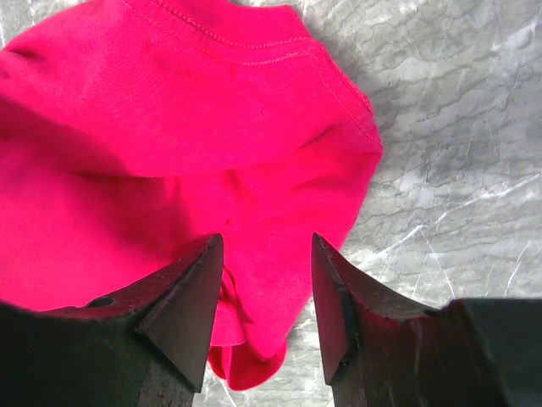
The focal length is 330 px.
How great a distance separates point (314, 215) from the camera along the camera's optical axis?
7.58 inches

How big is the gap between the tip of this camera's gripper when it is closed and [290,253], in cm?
5.8

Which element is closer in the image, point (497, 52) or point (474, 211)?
point (497, 52)

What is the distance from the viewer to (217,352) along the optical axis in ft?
0.79

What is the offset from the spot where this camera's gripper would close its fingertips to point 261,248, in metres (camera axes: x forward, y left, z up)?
(0.059, 0.005, -0.011)

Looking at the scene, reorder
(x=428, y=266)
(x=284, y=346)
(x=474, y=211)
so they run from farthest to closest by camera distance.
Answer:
(x=284, y=346), (x=428, y=266), (x=474, y=211)

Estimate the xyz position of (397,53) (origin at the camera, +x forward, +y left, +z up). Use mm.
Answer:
(155, -56, 69)

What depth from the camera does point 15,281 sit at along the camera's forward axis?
0.20 m

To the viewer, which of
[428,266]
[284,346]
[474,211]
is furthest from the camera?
[284,346]

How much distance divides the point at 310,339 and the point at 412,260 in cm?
10.2

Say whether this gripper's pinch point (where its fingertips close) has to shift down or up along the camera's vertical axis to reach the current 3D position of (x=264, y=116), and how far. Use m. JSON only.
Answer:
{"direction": "up", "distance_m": 0.061}

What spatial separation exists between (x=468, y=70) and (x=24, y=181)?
23.7 cm

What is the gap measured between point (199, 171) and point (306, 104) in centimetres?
7.2

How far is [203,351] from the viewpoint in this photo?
0.371 feet

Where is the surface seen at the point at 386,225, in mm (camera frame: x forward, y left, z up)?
(194, -64, -14)

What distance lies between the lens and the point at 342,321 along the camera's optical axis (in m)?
0.07

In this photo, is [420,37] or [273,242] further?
[273,242]

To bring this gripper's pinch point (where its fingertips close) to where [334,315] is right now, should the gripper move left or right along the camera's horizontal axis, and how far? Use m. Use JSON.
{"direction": "right", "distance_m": 0.020}

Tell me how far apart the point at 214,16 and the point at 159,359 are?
0.14m

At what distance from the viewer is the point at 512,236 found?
17.9 centimetres

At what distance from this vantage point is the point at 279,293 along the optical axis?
213mm

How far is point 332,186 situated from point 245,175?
0.05 meters

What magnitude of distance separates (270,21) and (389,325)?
15.0 cm

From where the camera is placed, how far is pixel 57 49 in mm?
165

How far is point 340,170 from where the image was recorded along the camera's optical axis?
181mm

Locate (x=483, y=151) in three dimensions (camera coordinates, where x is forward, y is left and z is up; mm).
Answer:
(164, -102, 25)

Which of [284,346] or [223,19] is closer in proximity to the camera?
[223,19]
